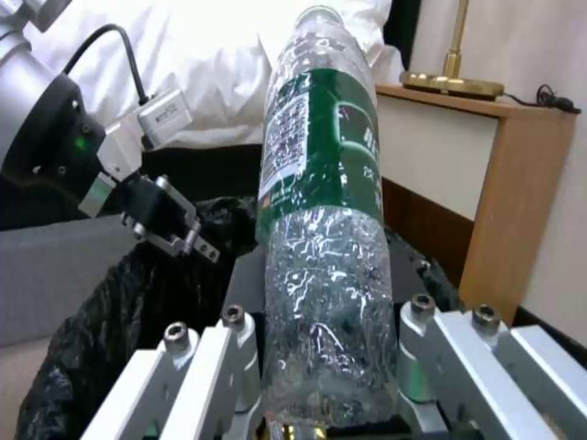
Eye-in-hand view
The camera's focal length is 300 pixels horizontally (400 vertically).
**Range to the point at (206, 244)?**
0.28 m

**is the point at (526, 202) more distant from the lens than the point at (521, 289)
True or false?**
False

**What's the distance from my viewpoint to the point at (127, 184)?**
0.24 m

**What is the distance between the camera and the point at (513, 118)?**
0.53 m

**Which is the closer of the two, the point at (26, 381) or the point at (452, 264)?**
The point at (26, 381)

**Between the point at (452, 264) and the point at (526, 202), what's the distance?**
0.27 m

